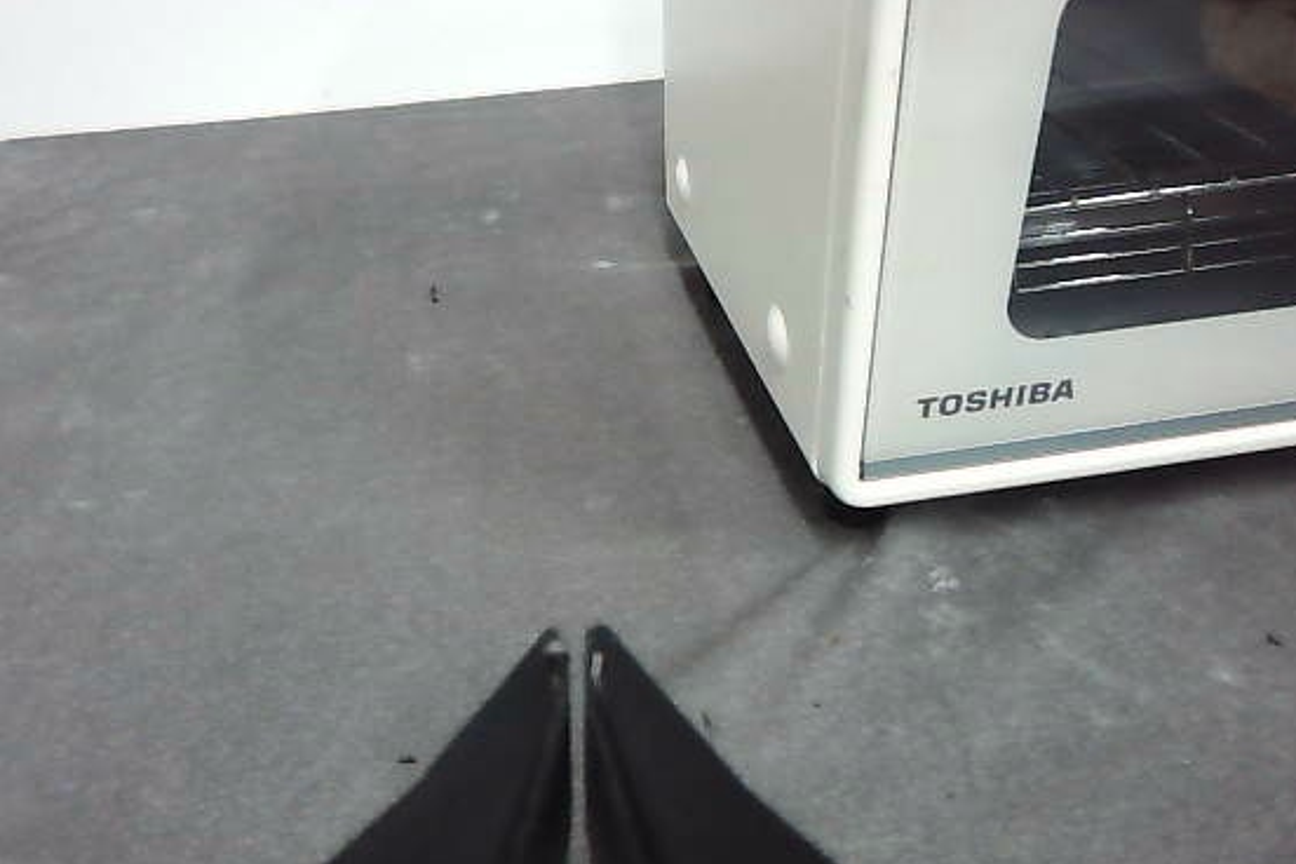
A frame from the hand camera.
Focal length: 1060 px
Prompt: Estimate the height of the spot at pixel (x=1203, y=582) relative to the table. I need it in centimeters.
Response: It's 0.0cm up.

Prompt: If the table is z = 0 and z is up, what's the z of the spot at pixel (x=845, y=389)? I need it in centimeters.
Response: Its height is 6.2cm.

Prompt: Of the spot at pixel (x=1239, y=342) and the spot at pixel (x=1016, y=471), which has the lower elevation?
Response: The spot at pixel (x=1016, y=471) is lower.

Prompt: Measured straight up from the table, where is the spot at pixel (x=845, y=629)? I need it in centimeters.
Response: Its height is 0.0cm.

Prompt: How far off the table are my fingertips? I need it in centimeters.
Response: The tips are 11.2cm up.

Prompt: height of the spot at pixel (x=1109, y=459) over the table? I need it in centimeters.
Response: Its height is 3.0cm.

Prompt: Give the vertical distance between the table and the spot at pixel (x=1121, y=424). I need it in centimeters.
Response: It's 4.0cm up.

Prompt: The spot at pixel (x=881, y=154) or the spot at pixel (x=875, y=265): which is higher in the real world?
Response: It's the spot at pixel (x=881, y=154).

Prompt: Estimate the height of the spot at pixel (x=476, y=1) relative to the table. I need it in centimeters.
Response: It's 5.9cm up.

